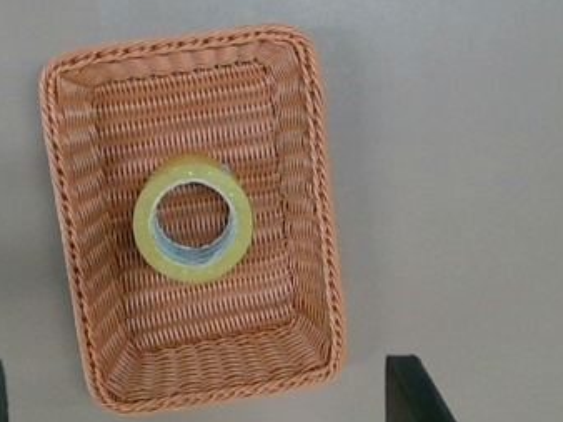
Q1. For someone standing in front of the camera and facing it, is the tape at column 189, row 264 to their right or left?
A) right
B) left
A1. A

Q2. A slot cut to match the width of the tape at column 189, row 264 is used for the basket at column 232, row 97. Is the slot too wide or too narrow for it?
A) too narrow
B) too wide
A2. A

